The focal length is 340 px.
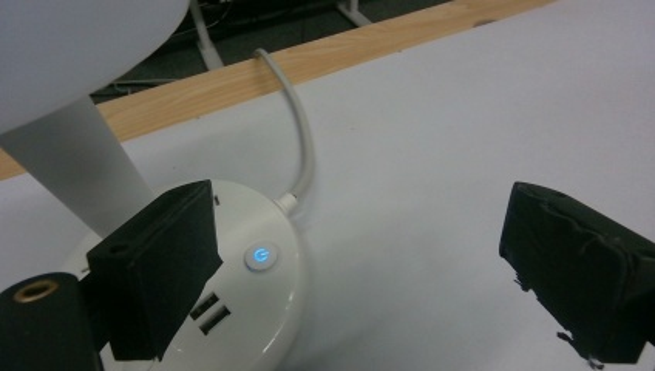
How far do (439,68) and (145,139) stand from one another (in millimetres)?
257

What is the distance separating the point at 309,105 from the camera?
0.277m

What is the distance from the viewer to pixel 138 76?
1417 millimetres

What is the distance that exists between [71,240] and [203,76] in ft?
0.668

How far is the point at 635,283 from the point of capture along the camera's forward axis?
0.059m

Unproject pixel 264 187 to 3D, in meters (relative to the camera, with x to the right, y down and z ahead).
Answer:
(-0.042, 0.001, 0.223)

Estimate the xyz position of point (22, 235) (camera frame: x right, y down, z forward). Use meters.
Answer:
(-0.189, 0.031, 0.206)

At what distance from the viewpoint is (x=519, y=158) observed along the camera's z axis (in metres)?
0.235

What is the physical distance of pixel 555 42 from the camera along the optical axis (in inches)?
13.06

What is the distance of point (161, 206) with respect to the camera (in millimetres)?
80

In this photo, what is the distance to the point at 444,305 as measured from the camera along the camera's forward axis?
172 mm

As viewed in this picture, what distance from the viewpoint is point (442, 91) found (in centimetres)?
28.5

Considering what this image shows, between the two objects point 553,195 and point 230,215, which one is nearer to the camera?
point 553,195

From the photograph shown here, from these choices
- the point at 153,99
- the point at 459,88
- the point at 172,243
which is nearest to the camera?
the point at 172,243

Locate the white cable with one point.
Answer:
(305,133)

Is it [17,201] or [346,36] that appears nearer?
[17,201]

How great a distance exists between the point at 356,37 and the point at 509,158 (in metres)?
0.231

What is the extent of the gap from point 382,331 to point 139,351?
124mm
